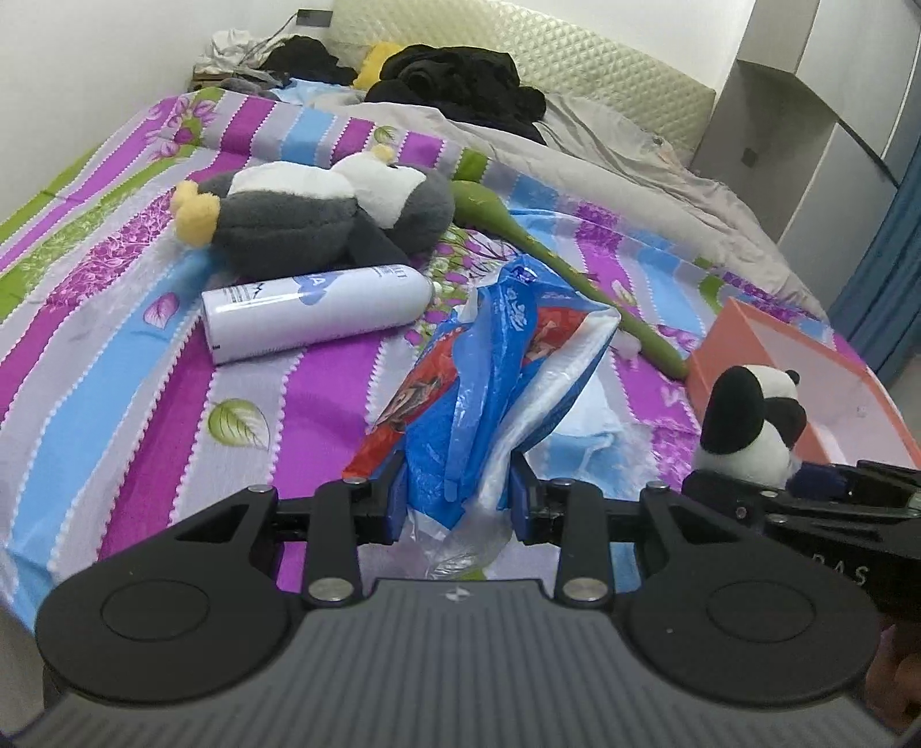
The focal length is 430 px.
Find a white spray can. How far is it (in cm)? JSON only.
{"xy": [311, 314], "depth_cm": 33.3}
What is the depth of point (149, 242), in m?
0.401
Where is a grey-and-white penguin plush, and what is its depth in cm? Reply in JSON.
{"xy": [322, 208], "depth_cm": 37.2}
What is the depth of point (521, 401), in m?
0.152
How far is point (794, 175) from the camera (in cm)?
148.9
